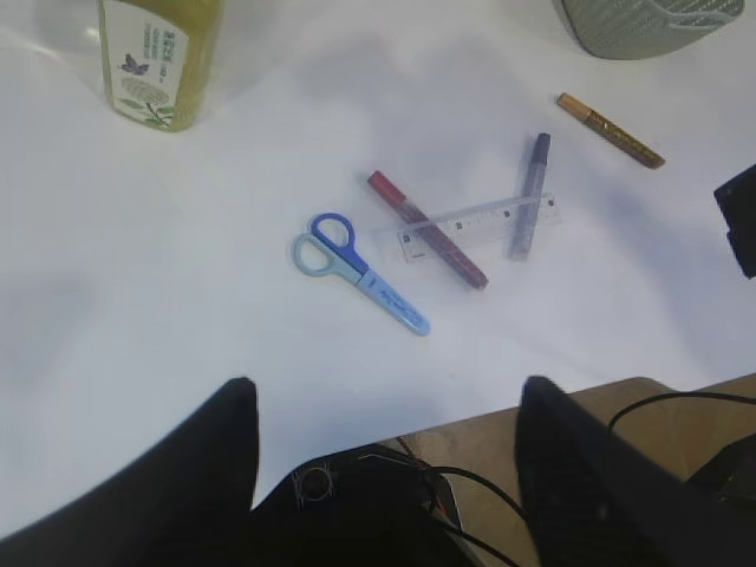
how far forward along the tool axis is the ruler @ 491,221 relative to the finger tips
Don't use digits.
Thirty-eight centimetres
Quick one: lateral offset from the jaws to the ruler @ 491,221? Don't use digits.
Nine centimetres to the right
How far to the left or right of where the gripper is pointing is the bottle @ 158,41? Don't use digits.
Twelve centimetres to the left
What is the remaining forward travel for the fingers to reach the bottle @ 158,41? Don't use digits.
Twenty-four centimetres
